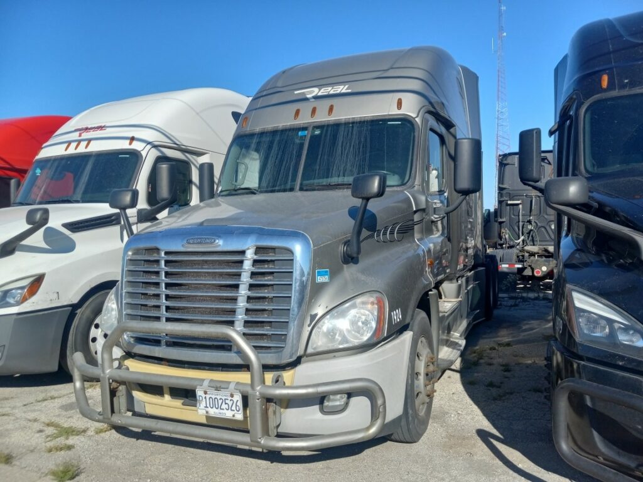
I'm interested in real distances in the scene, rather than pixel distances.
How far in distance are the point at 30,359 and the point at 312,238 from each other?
11.6 ft

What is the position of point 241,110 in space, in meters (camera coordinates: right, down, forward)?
(-1.25, -2.03, 8.90)

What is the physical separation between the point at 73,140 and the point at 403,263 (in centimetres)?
552

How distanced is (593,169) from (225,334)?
317cm

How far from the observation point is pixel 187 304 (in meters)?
3.75

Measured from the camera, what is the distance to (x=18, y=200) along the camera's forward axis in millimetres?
7480

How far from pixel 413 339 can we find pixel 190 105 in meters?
5.18

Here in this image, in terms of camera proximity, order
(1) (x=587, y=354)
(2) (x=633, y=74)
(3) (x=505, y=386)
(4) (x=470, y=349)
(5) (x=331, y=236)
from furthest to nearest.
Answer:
(4) (x=470, y=349), (3) (x=505, y=386), (2) (x=633, y=74), (5) (x=331, y=236), (1) (x=587, y=354)

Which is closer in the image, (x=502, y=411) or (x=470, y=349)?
(x=502, y=411)

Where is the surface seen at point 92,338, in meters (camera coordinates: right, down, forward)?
(-2.42, 1.03, 6.02)

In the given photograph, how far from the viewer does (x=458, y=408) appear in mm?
5090

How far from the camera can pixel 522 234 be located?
14125 mm

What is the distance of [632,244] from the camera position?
3.25 m

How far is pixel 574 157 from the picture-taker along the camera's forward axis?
4719 mm

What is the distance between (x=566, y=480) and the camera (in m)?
3.66

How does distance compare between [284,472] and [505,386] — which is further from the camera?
[505,386]

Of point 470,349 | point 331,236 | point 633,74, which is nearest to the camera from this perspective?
point 331,236

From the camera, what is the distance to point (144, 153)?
23.1 feet

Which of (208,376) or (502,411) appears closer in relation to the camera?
(208,376)

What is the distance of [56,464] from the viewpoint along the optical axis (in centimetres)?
418

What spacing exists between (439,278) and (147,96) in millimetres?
5203

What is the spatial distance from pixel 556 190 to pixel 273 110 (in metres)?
3.12

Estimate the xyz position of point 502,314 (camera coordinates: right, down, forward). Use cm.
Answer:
(328, 134, 1031)
